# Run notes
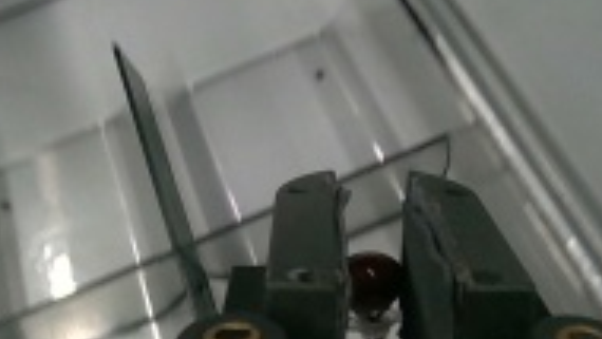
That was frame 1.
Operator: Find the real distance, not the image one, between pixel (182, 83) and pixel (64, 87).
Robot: 0.032 metres
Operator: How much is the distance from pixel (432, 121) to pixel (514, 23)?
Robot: 0.037 metres
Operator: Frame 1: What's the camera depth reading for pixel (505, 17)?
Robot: 0.184 metres
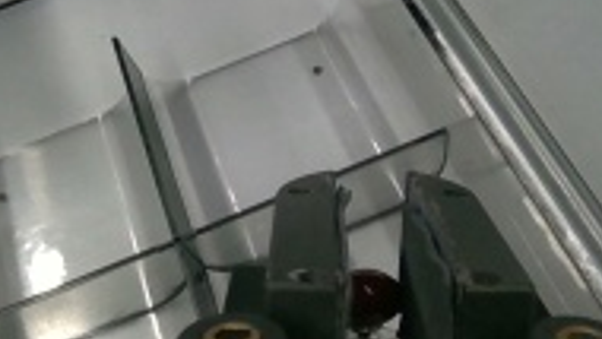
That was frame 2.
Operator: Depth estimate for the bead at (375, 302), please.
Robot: 0.087 metres
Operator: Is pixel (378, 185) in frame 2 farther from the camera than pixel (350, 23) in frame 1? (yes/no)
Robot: no
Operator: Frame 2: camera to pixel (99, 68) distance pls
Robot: 0.174 metres
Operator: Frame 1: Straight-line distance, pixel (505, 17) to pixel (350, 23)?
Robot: 0.042 metres
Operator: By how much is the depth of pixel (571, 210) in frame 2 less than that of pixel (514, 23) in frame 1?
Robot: 0.074 metres
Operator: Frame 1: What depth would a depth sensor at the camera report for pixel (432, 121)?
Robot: 0.171 metres
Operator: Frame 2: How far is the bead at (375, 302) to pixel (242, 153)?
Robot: 0.095 metres
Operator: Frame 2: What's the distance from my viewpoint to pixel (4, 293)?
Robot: 0.166 metres
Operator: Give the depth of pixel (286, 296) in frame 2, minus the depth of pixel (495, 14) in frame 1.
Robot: -0.115 metres
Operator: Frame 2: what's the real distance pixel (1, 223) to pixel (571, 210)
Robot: 0.138 metres
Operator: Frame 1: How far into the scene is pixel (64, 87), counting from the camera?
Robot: 0.171 metres
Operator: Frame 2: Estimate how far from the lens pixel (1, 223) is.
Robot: 0.176 metres
